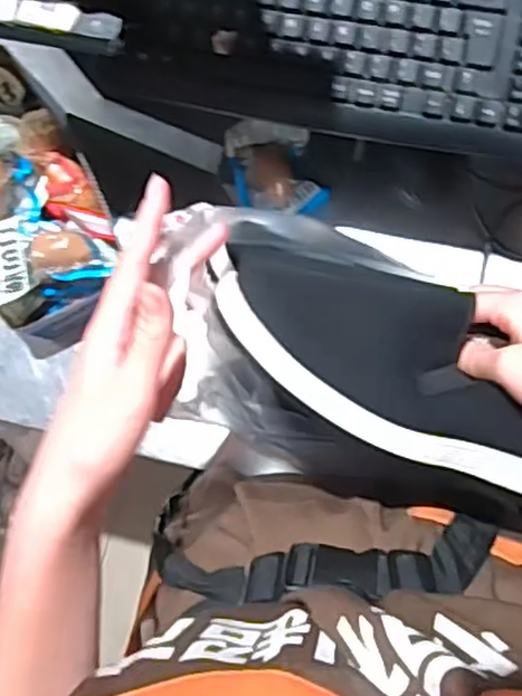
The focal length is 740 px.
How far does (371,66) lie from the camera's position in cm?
50.1

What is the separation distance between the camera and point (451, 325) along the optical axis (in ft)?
1.466

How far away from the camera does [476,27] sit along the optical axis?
1.574 ft

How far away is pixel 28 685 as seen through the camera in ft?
1.238

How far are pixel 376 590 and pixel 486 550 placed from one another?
0.095 m

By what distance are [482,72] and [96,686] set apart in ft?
1.430

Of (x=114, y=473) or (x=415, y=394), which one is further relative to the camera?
(x=415, y=394)

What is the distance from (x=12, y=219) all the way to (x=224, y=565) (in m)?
0.350

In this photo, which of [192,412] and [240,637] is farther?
[192,412]

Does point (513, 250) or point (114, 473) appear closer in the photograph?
point (114, 473)

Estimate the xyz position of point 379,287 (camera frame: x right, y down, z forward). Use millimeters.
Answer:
(70, -36, 430)

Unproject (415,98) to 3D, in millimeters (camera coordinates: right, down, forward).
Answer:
(110, -178, 506)

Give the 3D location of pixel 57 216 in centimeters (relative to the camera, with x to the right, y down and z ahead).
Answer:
(-17.6, -11.5, 63.9)

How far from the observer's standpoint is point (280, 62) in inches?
20.78

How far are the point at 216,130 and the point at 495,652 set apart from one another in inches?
21.16

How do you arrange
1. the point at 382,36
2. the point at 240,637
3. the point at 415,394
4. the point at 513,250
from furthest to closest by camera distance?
1. the point at 513,250
2. the point at 382,36
3. the point at 415,394
4. the point at 240,637

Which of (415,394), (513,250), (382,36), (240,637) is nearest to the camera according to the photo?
(240,637)

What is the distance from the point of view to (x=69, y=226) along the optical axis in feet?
2.100

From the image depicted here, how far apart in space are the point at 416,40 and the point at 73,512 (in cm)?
37.0

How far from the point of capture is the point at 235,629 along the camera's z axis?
36.0 centimetres

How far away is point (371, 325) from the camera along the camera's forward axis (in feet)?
1.357

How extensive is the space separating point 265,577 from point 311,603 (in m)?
0.068

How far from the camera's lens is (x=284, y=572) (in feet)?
1.478
